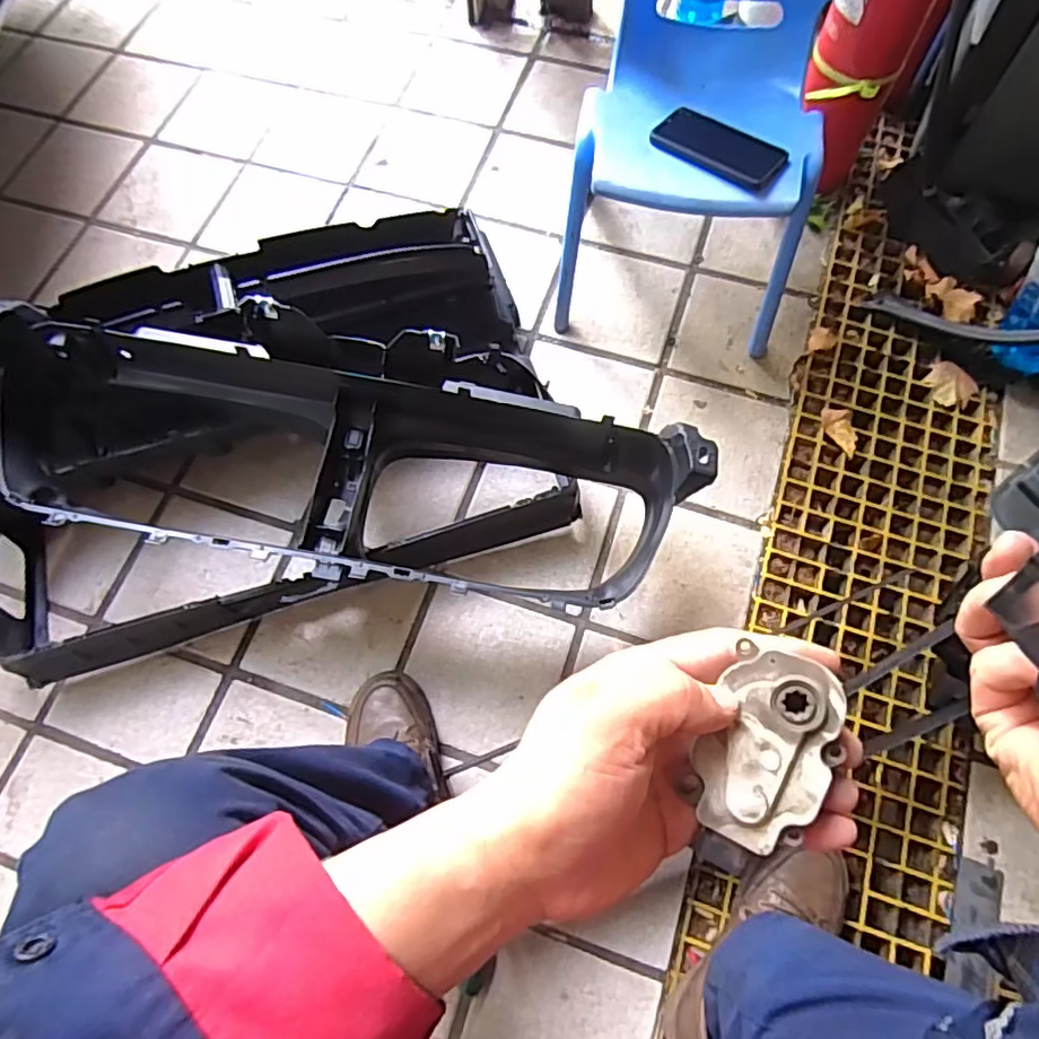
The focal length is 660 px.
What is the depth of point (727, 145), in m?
0.836
